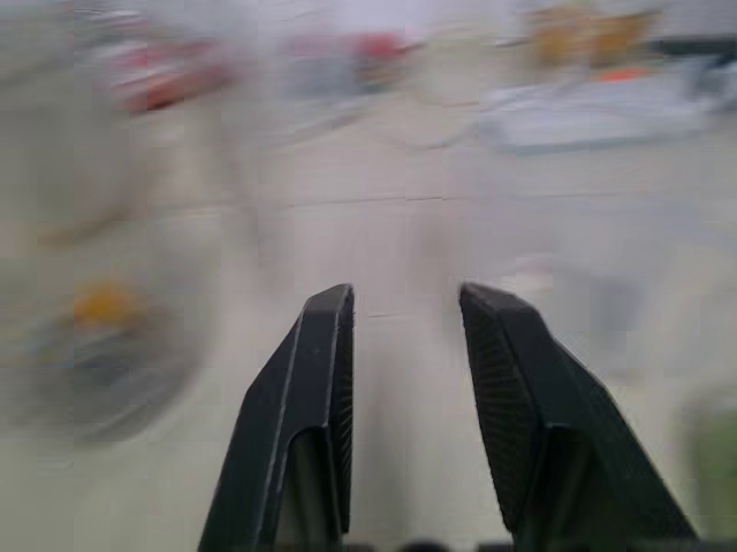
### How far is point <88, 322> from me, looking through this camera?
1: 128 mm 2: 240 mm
2

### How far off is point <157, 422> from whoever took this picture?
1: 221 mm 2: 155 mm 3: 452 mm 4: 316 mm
1

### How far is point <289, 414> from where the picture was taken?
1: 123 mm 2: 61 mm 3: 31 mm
2

